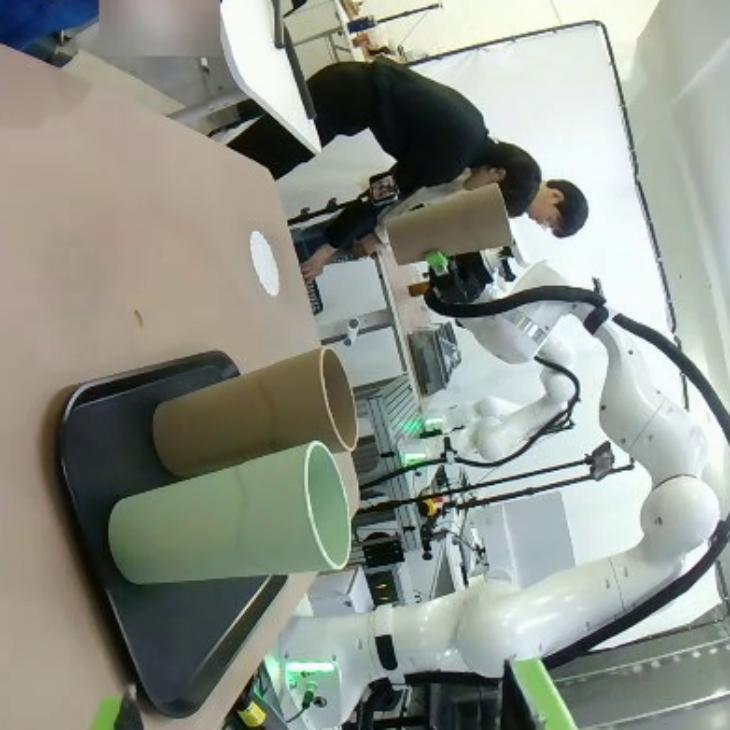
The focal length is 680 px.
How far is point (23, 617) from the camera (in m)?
0.36
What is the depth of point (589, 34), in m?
2.88
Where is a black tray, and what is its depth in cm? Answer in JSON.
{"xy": [182, 631], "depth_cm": 52.8}
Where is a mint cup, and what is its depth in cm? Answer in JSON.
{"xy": [260, 516], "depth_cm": 40.7}
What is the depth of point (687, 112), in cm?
352.0
